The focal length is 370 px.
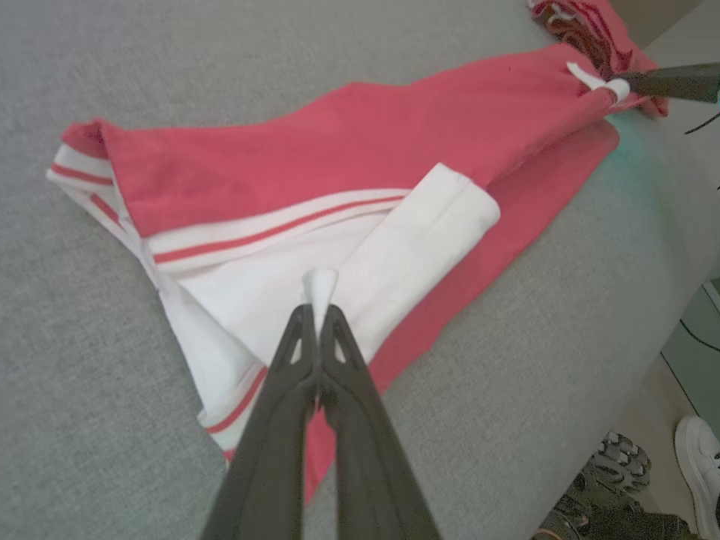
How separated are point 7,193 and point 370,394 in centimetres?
17.2

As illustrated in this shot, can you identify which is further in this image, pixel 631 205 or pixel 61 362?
pixel 631 205

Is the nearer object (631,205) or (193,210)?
(193,210)

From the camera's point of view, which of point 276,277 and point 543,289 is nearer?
point 276,277

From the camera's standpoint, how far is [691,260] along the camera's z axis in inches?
15.76

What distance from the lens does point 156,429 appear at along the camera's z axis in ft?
0.434

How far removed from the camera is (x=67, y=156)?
12.7cm

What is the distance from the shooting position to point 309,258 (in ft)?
0.504

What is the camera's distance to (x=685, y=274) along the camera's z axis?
383 mm

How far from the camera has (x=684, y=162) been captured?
0.469 m

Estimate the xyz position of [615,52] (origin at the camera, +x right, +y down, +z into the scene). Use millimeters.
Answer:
(244, -209, 379)

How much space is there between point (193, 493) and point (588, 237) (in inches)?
12.64

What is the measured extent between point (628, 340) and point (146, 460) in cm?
33.5

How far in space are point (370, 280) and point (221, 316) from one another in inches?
2.24

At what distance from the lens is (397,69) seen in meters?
0.271

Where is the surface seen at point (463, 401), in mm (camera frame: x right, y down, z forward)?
(56, 72, 205)

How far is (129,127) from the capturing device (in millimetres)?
169

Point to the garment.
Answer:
(361,143)
